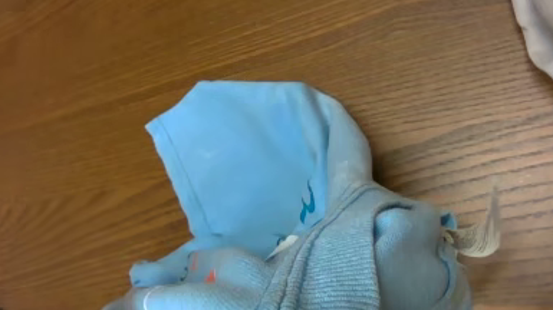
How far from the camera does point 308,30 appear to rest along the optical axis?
0.388 meters

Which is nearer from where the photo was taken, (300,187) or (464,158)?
(464,158)

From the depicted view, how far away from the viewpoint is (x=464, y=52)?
324mm

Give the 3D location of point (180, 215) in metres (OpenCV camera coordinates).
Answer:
(-0.085, 0.054, 0.416)

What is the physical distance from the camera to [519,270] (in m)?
0.283

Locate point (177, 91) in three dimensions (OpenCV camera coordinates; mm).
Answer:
(-92, -59, 443)

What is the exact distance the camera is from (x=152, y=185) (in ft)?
1.434

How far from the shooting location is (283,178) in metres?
0.384

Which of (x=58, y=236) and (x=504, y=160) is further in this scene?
(x=58, y=236)

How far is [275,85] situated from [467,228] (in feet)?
0.603

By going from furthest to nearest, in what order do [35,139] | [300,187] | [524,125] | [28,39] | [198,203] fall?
[28,39], [35,139], [198,203], [300,187], [524,125]

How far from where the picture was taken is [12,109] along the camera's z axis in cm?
56.0

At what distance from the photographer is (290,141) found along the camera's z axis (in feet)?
1.258

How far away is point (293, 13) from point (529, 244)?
0.835 ft

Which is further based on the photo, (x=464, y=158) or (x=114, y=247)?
(x=114, y=247)

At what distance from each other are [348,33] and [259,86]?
0.084m

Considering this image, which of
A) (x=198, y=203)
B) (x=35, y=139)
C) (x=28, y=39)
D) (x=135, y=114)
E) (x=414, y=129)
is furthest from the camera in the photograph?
(x=28, y=39)

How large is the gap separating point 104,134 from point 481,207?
0.362 meters

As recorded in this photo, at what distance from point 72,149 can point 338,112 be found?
306 millimetres

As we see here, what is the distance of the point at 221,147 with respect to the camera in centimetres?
41.9

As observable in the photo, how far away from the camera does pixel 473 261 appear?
0.297 metres

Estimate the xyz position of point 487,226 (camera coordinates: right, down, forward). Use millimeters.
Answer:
(137, 46, 293)

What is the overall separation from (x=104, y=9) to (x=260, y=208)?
0.957 feet
